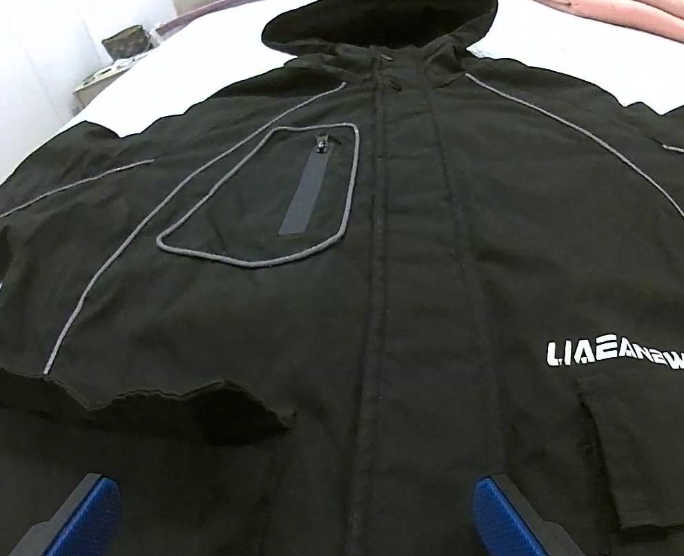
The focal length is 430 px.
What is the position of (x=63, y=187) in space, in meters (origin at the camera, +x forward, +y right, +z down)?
(0.315, -0.243, -0.092)

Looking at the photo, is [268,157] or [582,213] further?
[268,157]

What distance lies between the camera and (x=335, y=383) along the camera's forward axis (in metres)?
0.152

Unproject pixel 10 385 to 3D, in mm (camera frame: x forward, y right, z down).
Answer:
(136, -140, 40)

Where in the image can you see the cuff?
[116, 405]

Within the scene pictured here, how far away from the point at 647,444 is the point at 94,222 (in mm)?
322

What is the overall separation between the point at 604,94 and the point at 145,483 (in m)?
0.477

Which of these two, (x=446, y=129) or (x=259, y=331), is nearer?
(x=259, y=331)

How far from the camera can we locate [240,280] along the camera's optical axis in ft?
0.656

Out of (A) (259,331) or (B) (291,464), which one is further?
(A) (259,331)

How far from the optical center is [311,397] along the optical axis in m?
0.149

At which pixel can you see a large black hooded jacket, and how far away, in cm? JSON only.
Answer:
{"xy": [413, 267], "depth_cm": 19.3}

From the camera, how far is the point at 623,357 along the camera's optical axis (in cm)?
13.9

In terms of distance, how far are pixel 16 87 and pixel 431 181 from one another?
1.636 metres

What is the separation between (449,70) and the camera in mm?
384

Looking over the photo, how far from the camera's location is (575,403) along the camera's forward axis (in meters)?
0.129

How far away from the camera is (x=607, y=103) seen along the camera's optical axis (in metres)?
0.323

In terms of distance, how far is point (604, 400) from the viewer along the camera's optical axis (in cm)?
12.6

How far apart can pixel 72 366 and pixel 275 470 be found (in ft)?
0.398
